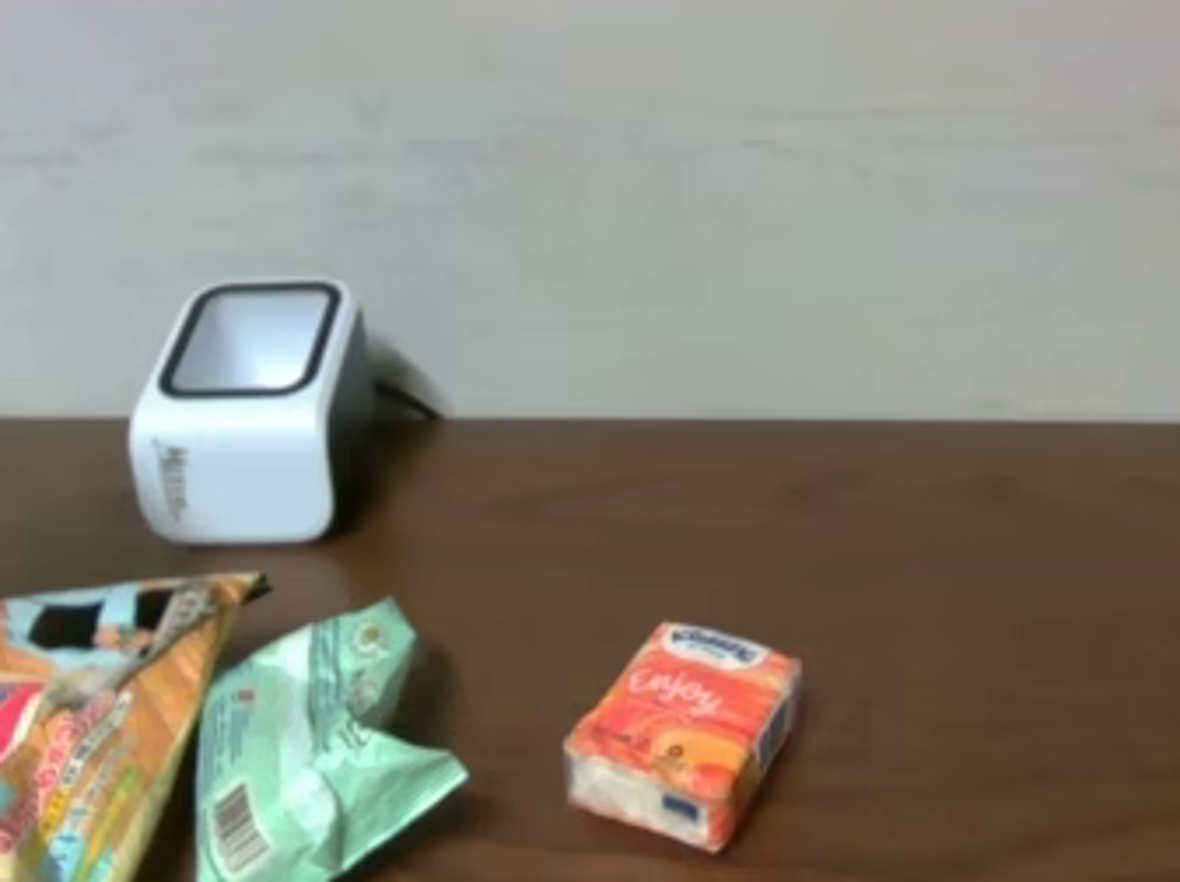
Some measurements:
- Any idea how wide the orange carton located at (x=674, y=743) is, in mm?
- About 55 millimetres
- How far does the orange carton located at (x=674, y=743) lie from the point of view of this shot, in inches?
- About 13.1 inches
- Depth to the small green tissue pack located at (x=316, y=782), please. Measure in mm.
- About 310 millimetres
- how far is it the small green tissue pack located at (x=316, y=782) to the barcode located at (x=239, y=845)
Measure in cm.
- About 2.7 centimetres
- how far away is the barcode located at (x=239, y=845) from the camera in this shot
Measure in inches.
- About 12.2 inches
